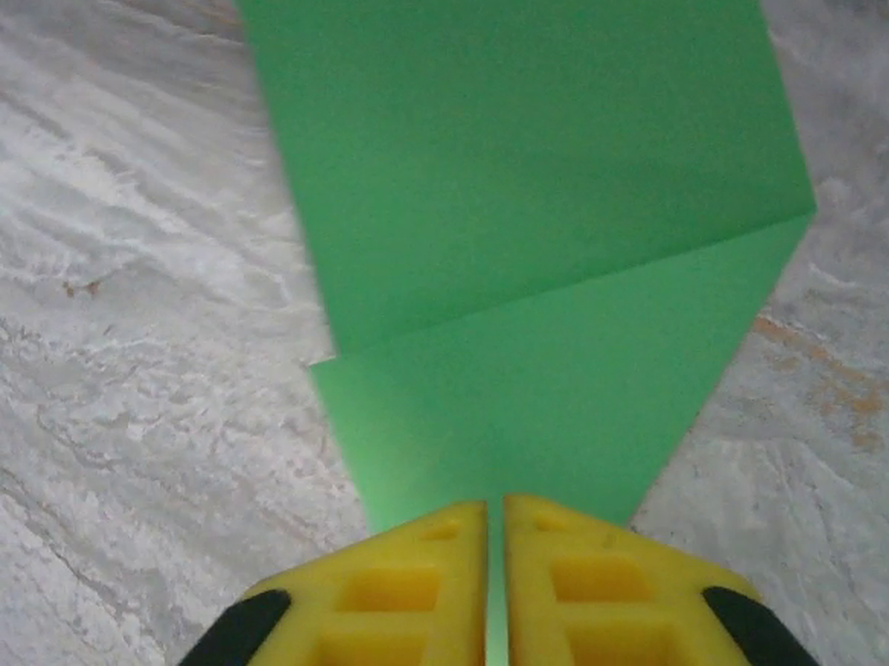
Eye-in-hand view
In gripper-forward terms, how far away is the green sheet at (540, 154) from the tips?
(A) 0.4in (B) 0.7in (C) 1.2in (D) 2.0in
(D) 2.0in

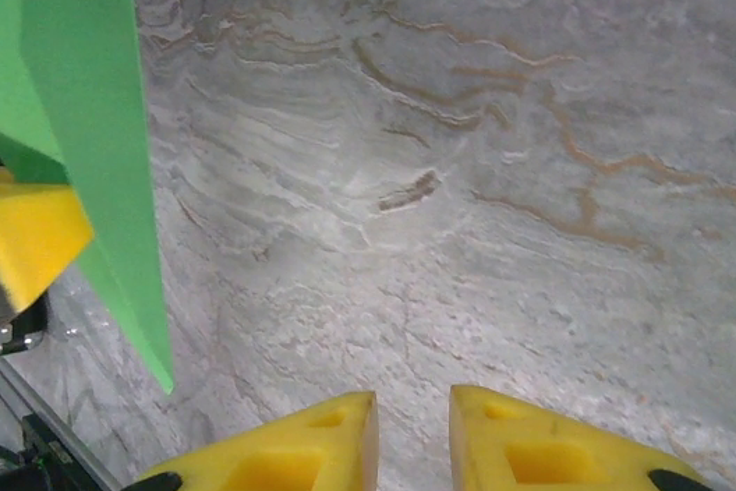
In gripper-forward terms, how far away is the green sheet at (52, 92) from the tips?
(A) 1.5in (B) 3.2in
(B) 3.2in

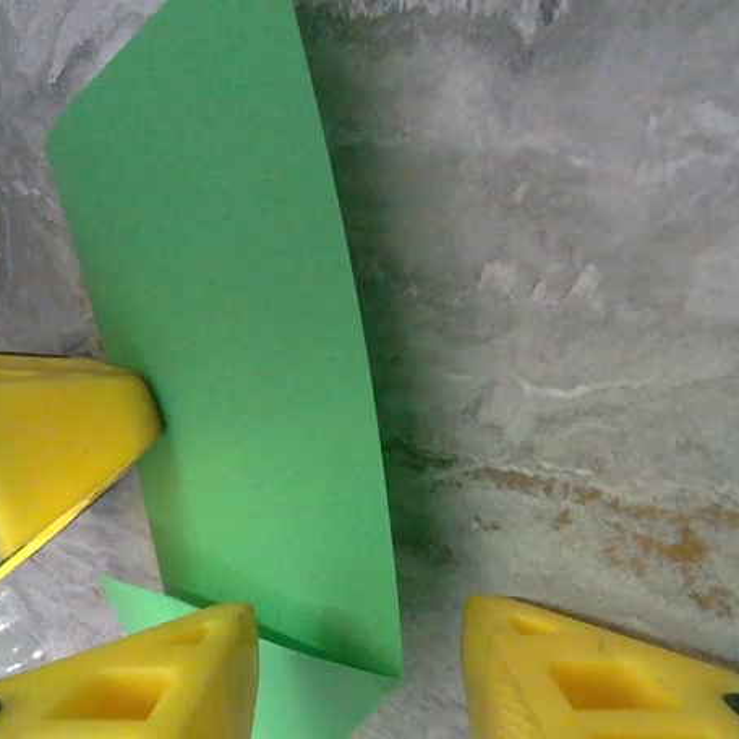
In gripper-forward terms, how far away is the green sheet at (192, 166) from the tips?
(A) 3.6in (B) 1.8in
(B) 1.8in

